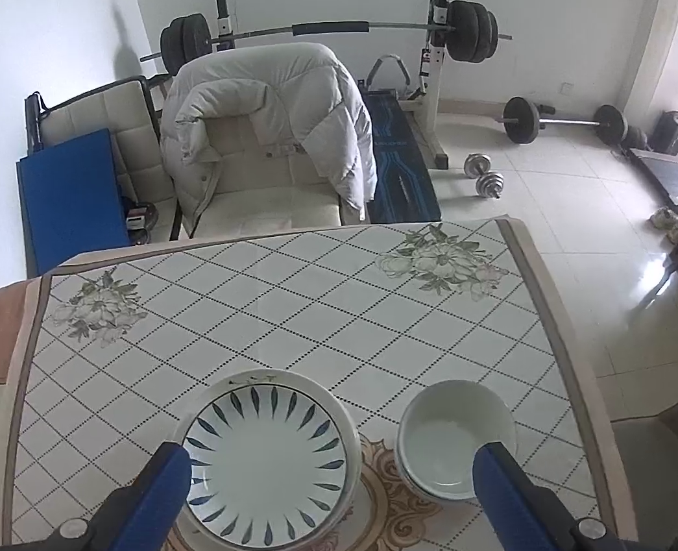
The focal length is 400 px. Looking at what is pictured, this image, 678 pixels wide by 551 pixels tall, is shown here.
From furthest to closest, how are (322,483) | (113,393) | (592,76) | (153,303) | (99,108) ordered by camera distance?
(592,76), (99,108), (153,303), (113,393), (322,483)

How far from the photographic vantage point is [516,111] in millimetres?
1946

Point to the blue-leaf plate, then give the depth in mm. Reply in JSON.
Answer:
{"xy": [267, 473], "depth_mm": 370}

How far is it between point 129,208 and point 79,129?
30.1 centimetres

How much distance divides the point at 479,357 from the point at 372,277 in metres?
0.18

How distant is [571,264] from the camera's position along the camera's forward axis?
1487 mm

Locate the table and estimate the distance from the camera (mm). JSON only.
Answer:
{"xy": [302, 296], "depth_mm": 533}

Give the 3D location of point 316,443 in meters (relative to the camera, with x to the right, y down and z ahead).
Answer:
(-0.023, 0.173, 0.385)

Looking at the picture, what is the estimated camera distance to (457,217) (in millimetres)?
1640

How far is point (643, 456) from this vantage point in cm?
59.6

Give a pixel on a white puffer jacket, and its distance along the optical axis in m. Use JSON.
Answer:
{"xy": [276, 102], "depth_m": 0.938}

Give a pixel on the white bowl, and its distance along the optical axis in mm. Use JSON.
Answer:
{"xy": [457, 439], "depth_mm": 368}

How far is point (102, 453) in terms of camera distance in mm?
395

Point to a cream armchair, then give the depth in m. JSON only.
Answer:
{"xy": [256, 199], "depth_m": 1.106}

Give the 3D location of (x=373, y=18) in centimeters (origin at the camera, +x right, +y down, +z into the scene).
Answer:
(17.9, -133.0, 173.3)

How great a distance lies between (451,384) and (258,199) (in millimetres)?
883

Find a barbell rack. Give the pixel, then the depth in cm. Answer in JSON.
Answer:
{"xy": [330, 28], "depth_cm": 149.7}

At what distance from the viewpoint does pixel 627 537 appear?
306 millimetres

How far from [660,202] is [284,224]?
225.6cm

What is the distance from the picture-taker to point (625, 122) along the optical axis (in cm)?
195.9

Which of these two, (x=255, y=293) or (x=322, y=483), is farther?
(x=255, y=293)

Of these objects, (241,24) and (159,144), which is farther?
(241,24)

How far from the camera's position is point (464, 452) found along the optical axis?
36.3 cm
